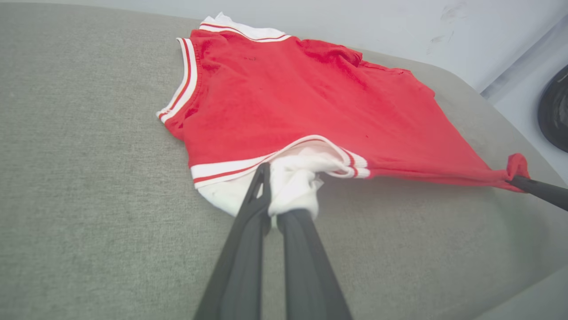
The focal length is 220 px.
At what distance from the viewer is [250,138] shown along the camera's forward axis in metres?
0.209

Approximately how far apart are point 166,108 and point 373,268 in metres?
0.255

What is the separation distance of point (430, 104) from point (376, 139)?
0.177m

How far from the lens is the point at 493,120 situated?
17.43 inches

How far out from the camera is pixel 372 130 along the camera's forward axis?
0.283m

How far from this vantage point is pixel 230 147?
0.652 feet

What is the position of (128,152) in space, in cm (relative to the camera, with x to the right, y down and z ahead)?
(-13.6, 0.1, 19.0)

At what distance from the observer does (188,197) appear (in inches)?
7.15

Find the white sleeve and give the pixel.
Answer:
(294, 184)

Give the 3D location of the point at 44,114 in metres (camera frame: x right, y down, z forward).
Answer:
(-0.223, -0.034, 0.194)

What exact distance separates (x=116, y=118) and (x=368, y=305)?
28.8 centimetres

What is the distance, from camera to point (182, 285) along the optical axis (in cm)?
14.9

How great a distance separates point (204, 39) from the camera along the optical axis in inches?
11.85

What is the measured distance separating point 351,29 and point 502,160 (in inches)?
20.68

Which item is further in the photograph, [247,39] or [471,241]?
[247,39]

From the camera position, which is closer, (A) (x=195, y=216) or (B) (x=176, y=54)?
(A) (x=195, y=216)

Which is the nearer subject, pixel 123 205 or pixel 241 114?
pixel 123 205

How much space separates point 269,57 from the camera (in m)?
0.320
